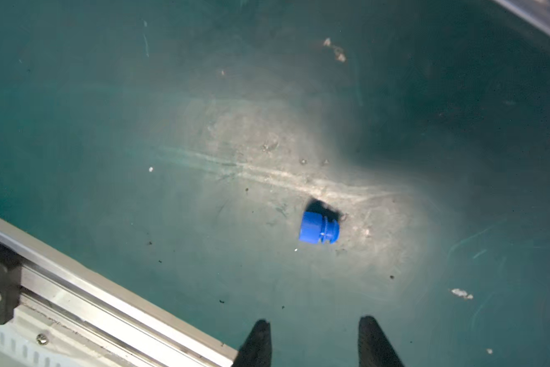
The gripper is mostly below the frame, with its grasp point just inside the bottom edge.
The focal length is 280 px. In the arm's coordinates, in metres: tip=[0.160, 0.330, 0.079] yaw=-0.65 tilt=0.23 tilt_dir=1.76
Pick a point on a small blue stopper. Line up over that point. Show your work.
Small blue stopper: at (318, 230)
Going straight down, the gripper lands at: (329, 244)
Offset right in the picture ~ -0.006 m
Offset up in the picture ~ 0.009 m
Picture right, in the arm's axes = (cos(yaw), sin(yaw)) = (cos(-0.65), sin(-0.65)) = (0.796, -0.605)
Picture up, in the arm's axes = (-sin(yaw), cos(yaw)) = (0.605, 0.796)
Move = offset right * picture right + offset up * picture up = -0.006 * (0.796, -0.605) + 0.009 * (0.605, 0.796) = (0.001, 0.011) m
Goal = tip + move = (0.160, 0.330) + (0.001, 0.011) = (0.161, 0.341) m
Distance to move = sqrt(0.001**2 + 0.011**2) = 0.011 m
Lined up already (within 0.02 m)? 0.011 < 0.02, so yes
